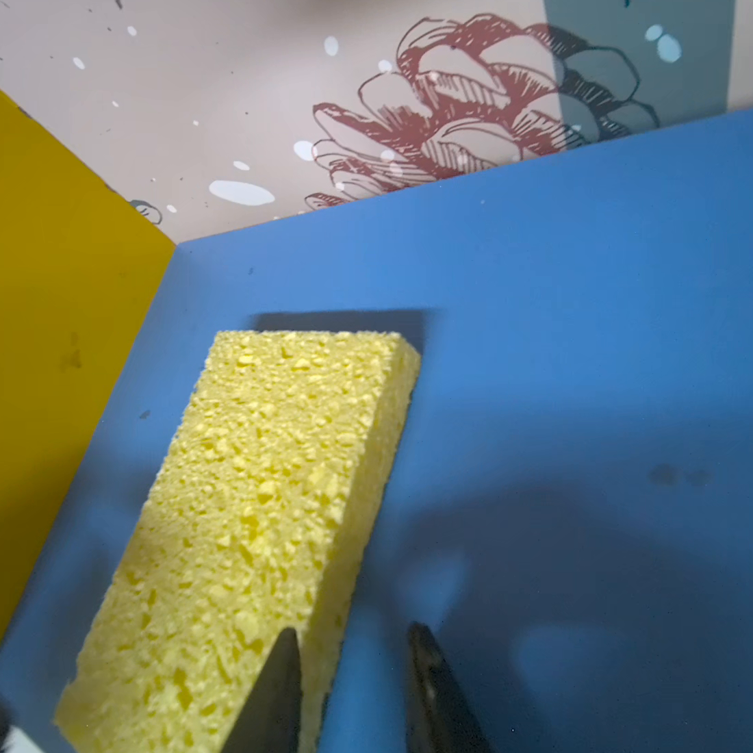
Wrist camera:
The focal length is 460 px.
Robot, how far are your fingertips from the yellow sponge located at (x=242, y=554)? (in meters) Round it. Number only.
0.04
